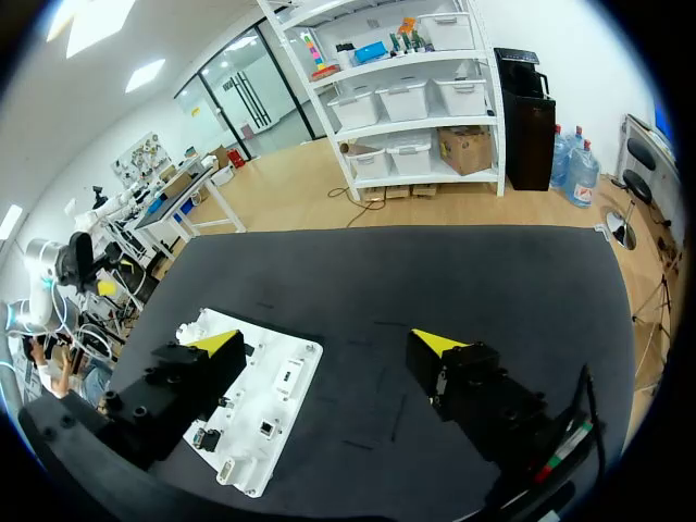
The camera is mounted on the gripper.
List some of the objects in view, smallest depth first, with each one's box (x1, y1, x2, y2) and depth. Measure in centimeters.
1. white plastic panel: [177, 309, 323, 498], 23.7 cm
2. white plastic bin: [434, 78, 486, 116], 88.7 cm
3. white plastic bin: [375, 76, 428, 122], 103.3 cm
4. white storage shelf: [335, 103, 497, 140], 105.9 cm
5. cardboard box: [438, 126, 492, 175], 112.9 cm
6. white plastic bin: [327, 86, 378, 129], 119.8 cm
7. white plastic bin: [386, 133, 432, 175], 130.8 cm
8. white storage shelf: [355, 157, 498, 188], 136.0 cm
9. white plastic bin: [346, 148, 391, 179], 147.2 cm
10. cardboard box: [412, 184, 438, 197], 147.3 cm
11. cardboard box: [163, 172, 192, 198], 154.5 cm
12. cardboard box: [386, 185, 410, 199], 157.0 cm
13. cardboard box: [207, 146, 229, 169], 303.3 cm

